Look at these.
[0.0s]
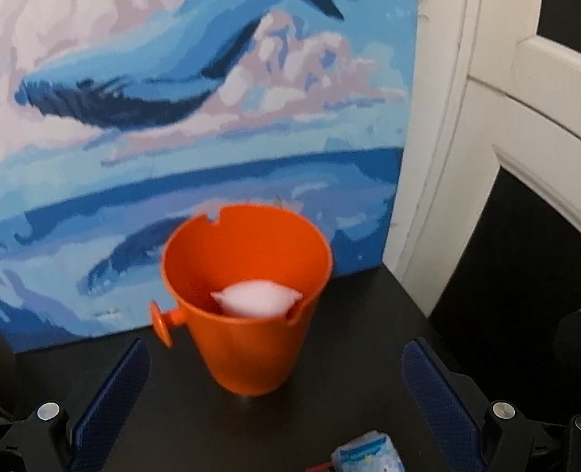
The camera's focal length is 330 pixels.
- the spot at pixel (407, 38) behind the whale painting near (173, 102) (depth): 4.0cm
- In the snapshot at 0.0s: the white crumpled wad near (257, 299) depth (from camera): 27.2cm
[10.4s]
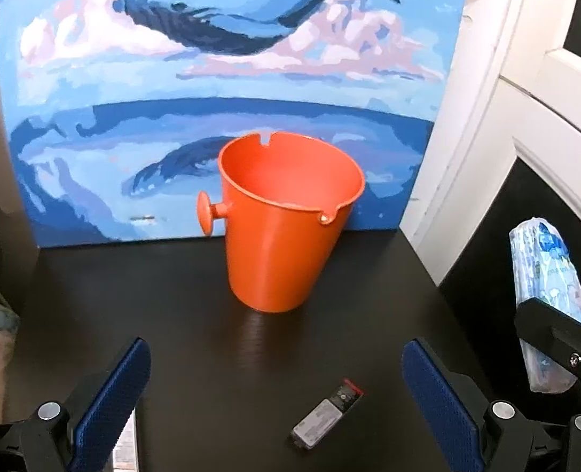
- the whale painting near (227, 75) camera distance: 27.9cm
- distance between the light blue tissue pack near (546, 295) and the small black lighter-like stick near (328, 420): 19.2cm
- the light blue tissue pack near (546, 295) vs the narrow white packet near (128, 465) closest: The light blue tissue pack
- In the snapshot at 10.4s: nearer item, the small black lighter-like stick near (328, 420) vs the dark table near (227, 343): The small black lighter-like stick
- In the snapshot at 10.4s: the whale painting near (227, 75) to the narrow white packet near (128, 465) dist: 33.9cm
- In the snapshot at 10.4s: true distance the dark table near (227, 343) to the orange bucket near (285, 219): 13.8cm
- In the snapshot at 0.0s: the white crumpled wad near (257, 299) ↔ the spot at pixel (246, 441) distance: 13.0cm
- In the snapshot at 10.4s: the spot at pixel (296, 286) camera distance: 29.9cm
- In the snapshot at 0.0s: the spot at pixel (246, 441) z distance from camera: 24.7cm
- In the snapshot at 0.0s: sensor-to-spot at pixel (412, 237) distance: 49.9cm
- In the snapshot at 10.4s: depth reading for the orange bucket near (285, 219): 23.0cm
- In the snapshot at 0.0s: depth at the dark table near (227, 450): 23.9cm
